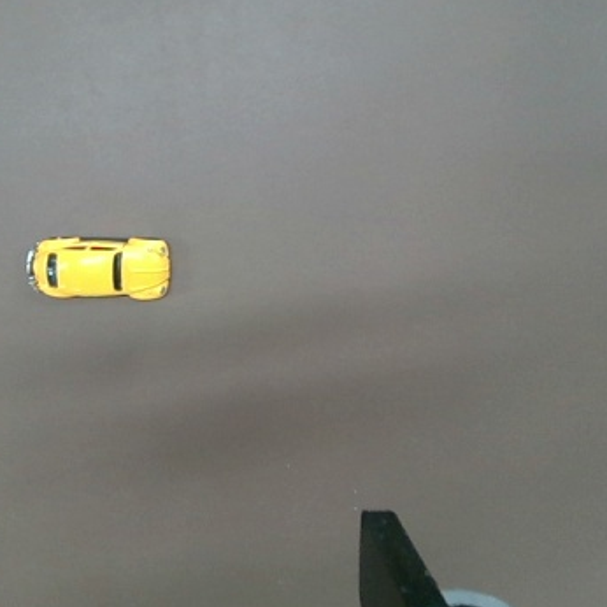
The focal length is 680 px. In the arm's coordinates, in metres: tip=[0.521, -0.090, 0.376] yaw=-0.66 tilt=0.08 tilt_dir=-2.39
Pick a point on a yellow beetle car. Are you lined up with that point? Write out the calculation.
Yellow beetle car: at (69, 267)
Spot straight below the gripper: (198, 264)
Error right in the picture ~ -0.096 m
Error up in the picture ~ 0.004 m
Picture right, in the arm's axes = (cos(yaw), sin(yaw)) = (cos(-0.66), sin(-0.66)) = (0.790, -0.613)
Picture up, in the arm's axes = (-sin(yaw), cos(yaw)) = (0.613, 0.790)
Move = error right * picture right + error up * picture up = -0.096 * (0.790, -0.613) + 0.004 * (0.613, 0.790) = (-0.073, 0.062) m
New position = tip + move = (0.521, -0.090) + (-0.073, 0.062) = (0.448, -0.028) m
Length of the move = sqrt((-0.073)**2 + 0.062**2) = 0.096 m
Lined up (within 0.02 m)? 0.096 >= 0.02, so no
